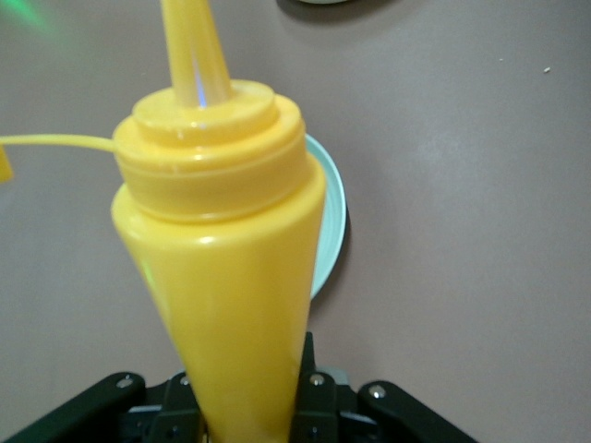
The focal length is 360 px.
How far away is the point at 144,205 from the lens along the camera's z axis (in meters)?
0.066

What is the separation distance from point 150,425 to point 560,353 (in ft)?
0.805

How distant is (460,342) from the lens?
0.816 ft

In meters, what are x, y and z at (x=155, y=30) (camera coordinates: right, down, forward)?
(-0.201, -0.272, 0.501)

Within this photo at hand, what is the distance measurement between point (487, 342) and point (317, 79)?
284mm

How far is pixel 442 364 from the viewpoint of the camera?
249mm

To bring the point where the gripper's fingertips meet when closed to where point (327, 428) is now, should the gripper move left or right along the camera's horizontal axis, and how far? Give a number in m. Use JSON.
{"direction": "right", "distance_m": 0.018}

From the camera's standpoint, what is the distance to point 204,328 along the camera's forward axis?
0.073 meters

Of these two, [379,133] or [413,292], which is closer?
[413,292]

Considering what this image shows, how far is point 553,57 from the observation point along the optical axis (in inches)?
11.20

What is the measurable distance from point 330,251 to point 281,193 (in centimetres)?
21.6

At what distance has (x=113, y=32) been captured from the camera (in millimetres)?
542

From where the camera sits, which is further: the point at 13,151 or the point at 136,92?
the point at 13,151

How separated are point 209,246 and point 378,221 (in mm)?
247

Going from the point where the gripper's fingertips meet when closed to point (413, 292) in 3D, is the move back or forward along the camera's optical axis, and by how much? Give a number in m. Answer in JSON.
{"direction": "forward", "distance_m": 0.107}

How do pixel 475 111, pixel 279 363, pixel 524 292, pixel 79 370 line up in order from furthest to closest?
pixel 79 370
pixel 475 111
pixel 524 292
pixel 279 363

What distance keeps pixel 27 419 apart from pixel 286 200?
469 mm

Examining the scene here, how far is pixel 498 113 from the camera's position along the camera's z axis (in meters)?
0.287

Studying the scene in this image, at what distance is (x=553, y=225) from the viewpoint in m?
0.249

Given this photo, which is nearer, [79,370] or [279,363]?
[279,363]

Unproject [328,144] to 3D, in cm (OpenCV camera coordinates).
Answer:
(2.9, -7.5, 33.9)

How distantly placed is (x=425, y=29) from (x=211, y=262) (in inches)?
14.20

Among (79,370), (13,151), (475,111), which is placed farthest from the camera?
(13,151)

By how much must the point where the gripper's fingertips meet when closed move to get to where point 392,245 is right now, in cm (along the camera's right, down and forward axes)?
(8.7, -4.1, 12.3)

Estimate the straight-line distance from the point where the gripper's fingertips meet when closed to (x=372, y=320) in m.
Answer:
0.132

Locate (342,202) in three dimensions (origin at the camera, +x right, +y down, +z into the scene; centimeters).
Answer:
(3.6, -1.6, 28.7)

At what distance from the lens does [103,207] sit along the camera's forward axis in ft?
1.424
